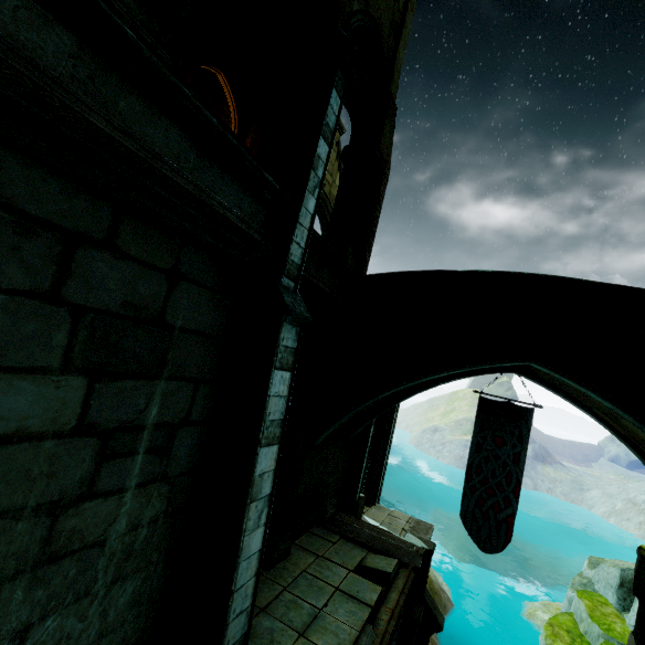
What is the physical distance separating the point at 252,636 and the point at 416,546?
265 inches

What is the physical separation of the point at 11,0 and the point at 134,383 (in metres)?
3.28

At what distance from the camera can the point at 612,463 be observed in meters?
65.0

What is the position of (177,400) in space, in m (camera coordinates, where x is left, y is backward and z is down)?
(1.85, -4.57, 0.99)

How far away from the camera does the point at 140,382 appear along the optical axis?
13.3 ft

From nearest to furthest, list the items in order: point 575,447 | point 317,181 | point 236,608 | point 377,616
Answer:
point 236,608, point 317,181, point 377,616, point 575,447

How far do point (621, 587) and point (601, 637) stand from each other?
3184 mm

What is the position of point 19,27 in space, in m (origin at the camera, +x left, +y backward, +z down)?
(2.18, -2.60, -2.14)

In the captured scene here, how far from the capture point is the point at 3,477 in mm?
3051

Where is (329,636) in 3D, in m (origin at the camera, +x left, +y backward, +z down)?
(-0.13, -6.05, 5.35)

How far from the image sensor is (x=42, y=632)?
3564 mm

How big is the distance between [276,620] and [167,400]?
463cm

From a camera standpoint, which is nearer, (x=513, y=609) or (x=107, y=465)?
(x=107, y=465)

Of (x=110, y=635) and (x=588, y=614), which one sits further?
(x=588, y=614)

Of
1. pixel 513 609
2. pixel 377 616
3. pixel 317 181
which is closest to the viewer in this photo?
pixel 317 181

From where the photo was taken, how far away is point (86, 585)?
12.8ft

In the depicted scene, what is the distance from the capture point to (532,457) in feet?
179

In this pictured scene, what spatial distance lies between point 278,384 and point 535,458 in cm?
6297

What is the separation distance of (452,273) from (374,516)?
1082cm

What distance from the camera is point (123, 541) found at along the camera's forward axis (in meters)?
4.21

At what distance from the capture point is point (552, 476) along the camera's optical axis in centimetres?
5101

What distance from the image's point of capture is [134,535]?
14.2 feet

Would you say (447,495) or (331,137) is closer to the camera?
(331,137)
